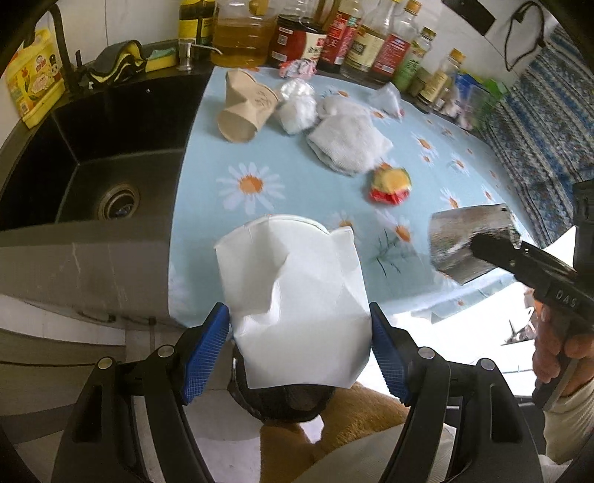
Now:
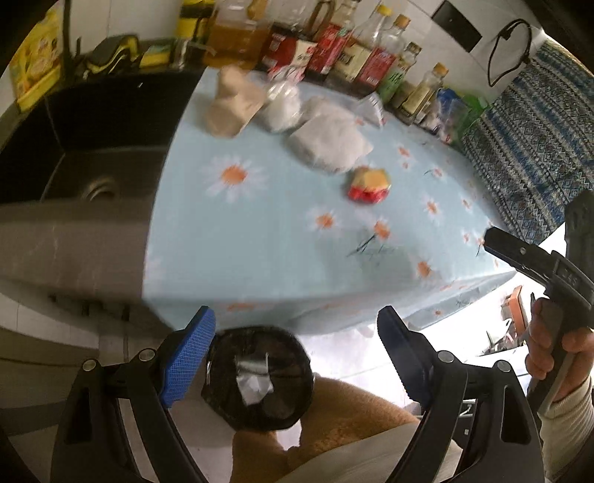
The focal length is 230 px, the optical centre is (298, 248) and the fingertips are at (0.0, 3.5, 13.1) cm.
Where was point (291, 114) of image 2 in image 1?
[306, 115]
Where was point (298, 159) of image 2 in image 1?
[316, 161]
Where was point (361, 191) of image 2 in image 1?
[382, 193]
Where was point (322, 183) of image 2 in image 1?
[342, 186]
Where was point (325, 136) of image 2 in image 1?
[342, 137]
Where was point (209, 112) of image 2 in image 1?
[221, 117]
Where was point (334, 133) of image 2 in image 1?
[352, 133]
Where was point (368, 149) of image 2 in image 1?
[388, 147]
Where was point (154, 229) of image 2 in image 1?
[174, 246]
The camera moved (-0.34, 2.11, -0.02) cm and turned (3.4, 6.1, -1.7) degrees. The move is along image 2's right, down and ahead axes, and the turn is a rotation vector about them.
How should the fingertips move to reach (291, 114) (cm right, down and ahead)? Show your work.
In image 1: (306, 115)
Lens distortion: too large to triangulate
Estimated depth ≈ 24.6 cm
Right of the camera ≈ -0.8 cm
Down from the camera ≈ -16.3 cm
From the fingertips = (right, down, depth) - fingertips = (-0.8, -16.3, 24.6) - (0.0, 3.5, 13.1) = (-0.8, -19.8, 11.5) cm
Would closing now pinch that exact spot? no
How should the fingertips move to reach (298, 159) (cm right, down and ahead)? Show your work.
In image 1: (316, 161)
Lens distortion: small
Corrected for the turn = (316, 161) rotated by (-3.4, -6.1, 1.7) degrees = (294, 177)
Shift in y = 177 - 159 = 18 px
Pixels from centre = 177 - 248 = -71 px
Depth = (focal length × move down - pixels from centre × move ahead) / shift = (230 × 2.11 - (-71) × (-0.02)) / 18 = (485.3 - 1.42) / 18 = 483.88 / 18 = 26.9 cm
Right of the camera ≈ 0.0 cm
Down from the camera ≈ -11.0 cm
From the fingertips = (right, down, depth) - fingertips = (0.0, -11.0, 26.9) - (0.0, 3.5, 13.1) = (0.0, -14.5, 13.8) cm
Would closing now pinch that exact spot? no
